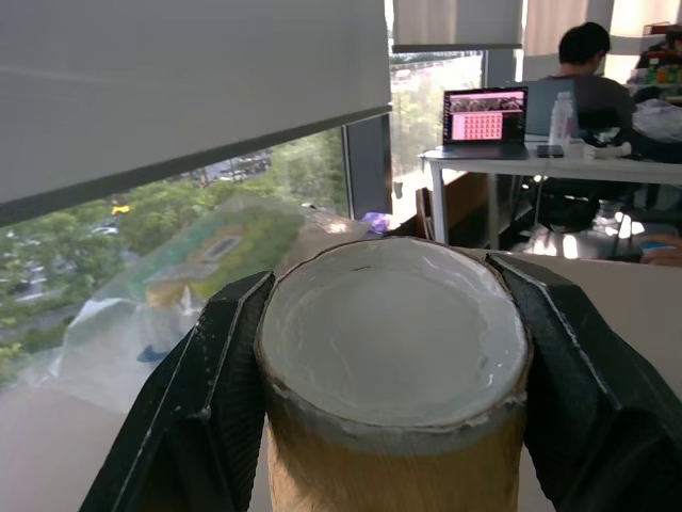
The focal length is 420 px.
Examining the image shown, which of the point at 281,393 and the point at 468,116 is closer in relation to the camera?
the point at 281,393

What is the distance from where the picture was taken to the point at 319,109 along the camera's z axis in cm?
103.4

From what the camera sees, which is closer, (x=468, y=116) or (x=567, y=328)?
(x=567, y=328)

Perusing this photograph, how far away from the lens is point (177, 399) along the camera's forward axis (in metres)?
0.06

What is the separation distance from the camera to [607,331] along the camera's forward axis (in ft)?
0.21

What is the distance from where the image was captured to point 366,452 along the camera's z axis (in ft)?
0.21

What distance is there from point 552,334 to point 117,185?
0.66m

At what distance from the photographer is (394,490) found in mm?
66

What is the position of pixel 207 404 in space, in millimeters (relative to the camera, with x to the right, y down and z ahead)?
(-19, 20, 59)

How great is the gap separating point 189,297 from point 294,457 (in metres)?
0.27

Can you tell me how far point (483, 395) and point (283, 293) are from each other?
0.150ft

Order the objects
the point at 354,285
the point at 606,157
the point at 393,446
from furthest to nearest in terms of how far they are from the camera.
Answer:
the point at 606,157 > the point at 354,285 > the point at 393,446

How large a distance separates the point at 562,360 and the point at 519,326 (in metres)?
0.01

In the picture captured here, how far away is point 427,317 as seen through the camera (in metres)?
0.08

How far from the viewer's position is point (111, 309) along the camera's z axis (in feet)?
1.09

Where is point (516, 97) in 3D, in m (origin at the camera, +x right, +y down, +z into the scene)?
(0.591, -0.551, 1.415)

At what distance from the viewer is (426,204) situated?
4.984 feet

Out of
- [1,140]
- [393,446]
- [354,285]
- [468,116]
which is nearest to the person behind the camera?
[393,446]

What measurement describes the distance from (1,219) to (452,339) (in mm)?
599

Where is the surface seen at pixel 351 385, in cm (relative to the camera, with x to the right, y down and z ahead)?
(0.2, 2.1, 7.1)

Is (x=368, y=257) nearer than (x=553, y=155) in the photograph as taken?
Yes

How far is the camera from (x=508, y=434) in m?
0.07

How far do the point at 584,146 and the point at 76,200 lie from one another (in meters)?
1.37
